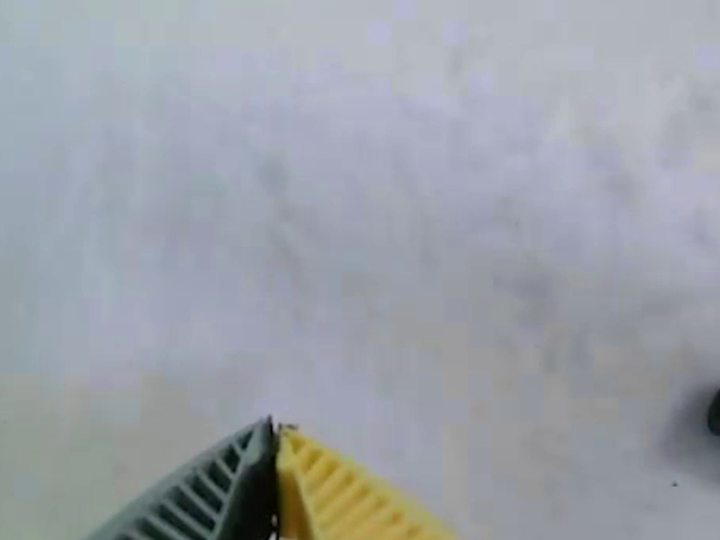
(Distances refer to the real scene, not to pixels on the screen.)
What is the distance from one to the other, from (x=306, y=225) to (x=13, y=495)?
93mm

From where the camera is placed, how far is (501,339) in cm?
16.7

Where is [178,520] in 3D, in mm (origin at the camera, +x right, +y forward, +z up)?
(-25, 96, -35)

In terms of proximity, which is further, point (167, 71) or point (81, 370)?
point (167, 71)

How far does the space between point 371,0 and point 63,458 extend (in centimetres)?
14.8

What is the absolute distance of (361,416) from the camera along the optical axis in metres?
0.160

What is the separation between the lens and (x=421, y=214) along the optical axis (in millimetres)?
181

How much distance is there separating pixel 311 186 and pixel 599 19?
93 millimetres

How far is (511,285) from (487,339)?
0.015m

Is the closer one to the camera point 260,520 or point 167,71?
point 260,520

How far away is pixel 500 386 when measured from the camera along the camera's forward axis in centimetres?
16.3

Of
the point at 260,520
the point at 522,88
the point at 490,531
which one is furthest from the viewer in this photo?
the point at 522,88

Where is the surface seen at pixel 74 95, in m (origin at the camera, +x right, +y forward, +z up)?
(-0.079, 0.196, 0.049)

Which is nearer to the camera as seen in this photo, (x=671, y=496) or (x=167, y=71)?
(x=671, y=496)

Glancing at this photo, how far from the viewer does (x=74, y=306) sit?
17.2cm

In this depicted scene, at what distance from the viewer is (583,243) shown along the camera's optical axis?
6.96 inches

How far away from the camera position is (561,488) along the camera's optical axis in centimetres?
15.4

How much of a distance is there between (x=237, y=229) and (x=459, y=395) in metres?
0.069

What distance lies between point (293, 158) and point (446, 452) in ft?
0.278

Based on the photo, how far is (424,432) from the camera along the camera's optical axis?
0.522 ft

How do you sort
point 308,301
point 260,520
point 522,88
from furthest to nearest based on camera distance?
1. point 522,88
2. point 308,301
3. point 260,520

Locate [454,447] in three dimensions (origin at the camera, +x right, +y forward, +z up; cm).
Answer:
(2.1, 15.8, -3.9)

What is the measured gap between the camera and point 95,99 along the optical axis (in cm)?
19.6
